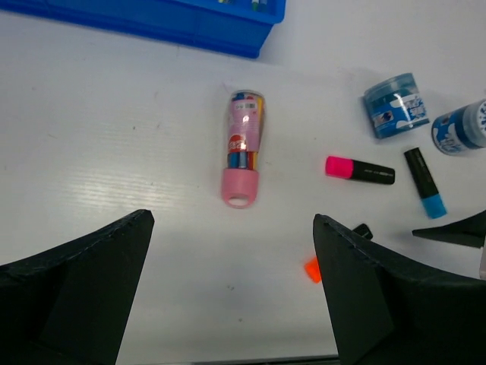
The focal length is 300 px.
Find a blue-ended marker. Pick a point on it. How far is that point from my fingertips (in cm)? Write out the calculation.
Where the fingertips would meet: pixel (230, 218), depth ≈ 14.9 cm
Blue-ended marker: pixel (427, 190), depth ≈ 42.5 cm
Ahead = object depth - fingertip depth = 42.5 - 14.9 = 27.6 cm
Right of the fingertips ≈ 27.2 cm
Down from the fingertips ≈ -0.9 cm
Straight-line distance = √(ahead² + right² + down²) = √(27.6² + 27.2² + (-0.9)²) = 38.8 cm
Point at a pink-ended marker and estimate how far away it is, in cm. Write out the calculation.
Pixel: (342, 167)
Edge pixels: (358, 180), (361, 161)
Apparent span = √((361 - 358)² + (180 - 161)²) = 19 px
True span ≈ 2.6 cm
Distance = focal length × true span / apparent span = 300 × 2.6 / 19 = 41.1 cm
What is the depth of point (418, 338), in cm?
6.3
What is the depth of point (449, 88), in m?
0.476
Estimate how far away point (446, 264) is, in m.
0.435
